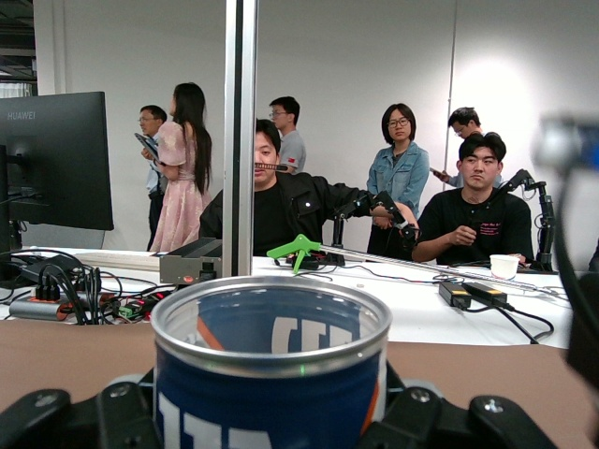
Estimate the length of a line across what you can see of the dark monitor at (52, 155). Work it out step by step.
True size ≈ 30.3 cm
Opposite edges: (49, 95), (57, 224)
Apparent size = √((57 − 49)² + (224 − 95)²) = 129 px
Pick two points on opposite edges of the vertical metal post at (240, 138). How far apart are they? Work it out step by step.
True size ≈ 4.2 cm
Opposite edges: (224, 138), (253, 138)
Apparent size = 253 − 224 = 29 px
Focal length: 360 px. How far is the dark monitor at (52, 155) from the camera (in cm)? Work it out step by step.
Distance = focal length × true size ÷ apparent size = 360 × 30.3 ÷ 129 = 84.6 cm
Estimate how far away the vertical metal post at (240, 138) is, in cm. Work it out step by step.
Distance = focal length × true size ÷ apparent size = 360 × 4.2 ÷ 29 = 52.1 cm
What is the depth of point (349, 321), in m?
0.14
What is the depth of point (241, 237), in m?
0.54
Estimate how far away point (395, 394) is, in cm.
11.2
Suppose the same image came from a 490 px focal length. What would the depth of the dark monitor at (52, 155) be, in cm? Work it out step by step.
Distance = focal length × true size ÷ apparent size = 490 × 30.3 ÷ 129 = 115.1 cm
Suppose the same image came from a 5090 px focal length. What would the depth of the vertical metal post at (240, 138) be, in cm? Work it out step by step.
Distance = focal length × true size ÷ apparent size = 5090 × 4.2 ÷ 29 = 737.2 cm
